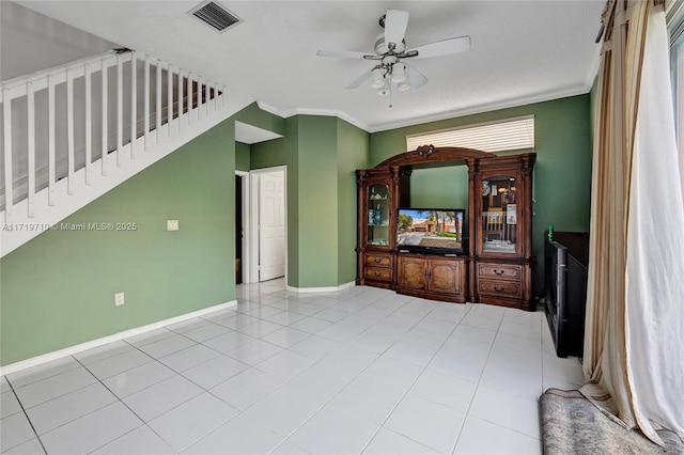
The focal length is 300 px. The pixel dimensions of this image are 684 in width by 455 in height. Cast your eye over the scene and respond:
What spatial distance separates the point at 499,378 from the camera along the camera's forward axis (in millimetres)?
2240

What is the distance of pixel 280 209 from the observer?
593 cm

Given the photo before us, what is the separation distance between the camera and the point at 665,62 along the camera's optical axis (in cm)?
161

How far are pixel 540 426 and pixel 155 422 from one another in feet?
7.37

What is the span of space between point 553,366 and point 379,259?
2.90 metres

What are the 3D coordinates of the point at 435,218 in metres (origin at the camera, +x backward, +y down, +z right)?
(-4.46, -0.14, 1.40)

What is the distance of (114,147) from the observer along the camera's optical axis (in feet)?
9.87

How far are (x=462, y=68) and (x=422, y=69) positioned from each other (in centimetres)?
44

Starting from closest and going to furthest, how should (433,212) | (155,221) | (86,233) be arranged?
(86,233)
(155,221)
(433,212)

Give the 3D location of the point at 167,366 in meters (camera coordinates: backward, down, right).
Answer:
(-2.43, 1.14, -1.43)

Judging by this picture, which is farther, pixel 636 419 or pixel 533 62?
pixel 533 62

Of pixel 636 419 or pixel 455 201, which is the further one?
pixel 455 201

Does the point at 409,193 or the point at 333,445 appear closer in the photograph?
the point at 333,445

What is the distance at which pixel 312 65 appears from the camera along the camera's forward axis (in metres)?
3.28

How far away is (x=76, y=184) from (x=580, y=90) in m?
5.74

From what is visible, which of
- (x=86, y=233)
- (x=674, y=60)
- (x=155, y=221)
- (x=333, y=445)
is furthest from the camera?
(x=155, y=221)

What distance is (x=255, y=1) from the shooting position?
7.50ft

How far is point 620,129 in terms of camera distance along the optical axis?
186 centimetres

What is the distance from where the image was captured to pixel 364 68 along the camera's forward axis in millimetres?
3352

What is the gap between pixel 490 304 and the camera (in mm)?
4121

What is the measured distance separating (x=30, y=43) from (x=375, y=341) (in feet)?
14.3

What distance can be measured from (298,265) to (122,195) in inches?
98.7

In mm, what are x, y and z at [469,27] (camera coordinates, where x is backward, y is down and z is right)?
(-2609, -1754, 1118)
